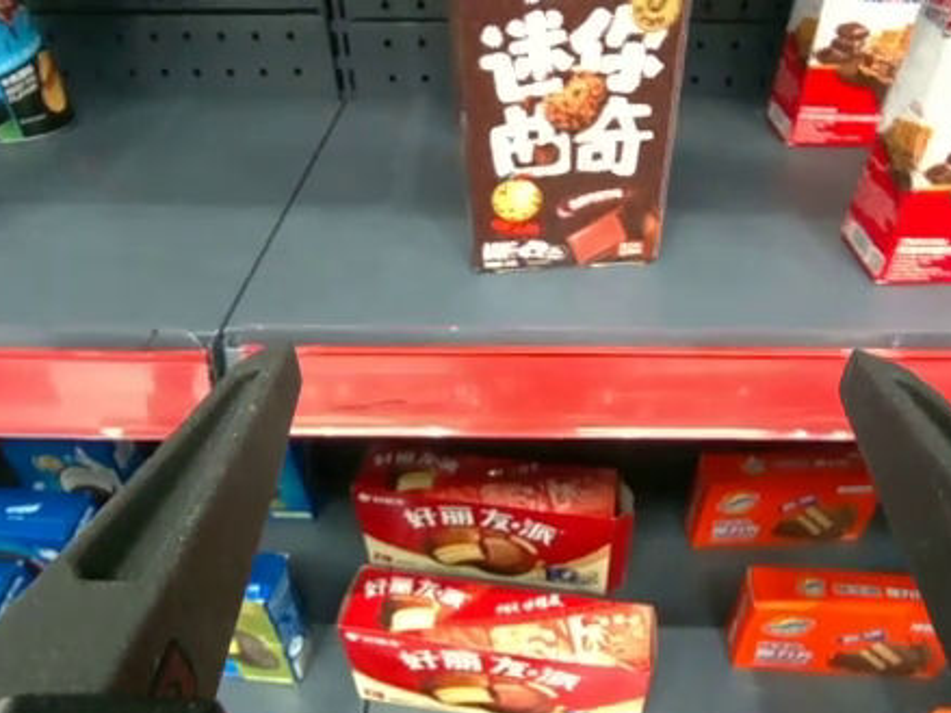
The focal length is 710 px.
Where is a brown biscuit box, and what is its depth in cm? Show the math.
Location: (568, 63)
Edges: (464, 135), (672, 135)
Span in pixels = 672 − 464 = 208 px
Actual span ≈ 8.9 cm
Distance from the camera = focal length × actual span / span in pixels = 710 × 8.9 / 208 = 30.4 cm
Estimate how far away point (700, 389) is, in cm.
29.7
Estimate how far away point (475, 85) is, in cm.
28.7
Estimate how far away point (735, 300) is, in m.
0.319
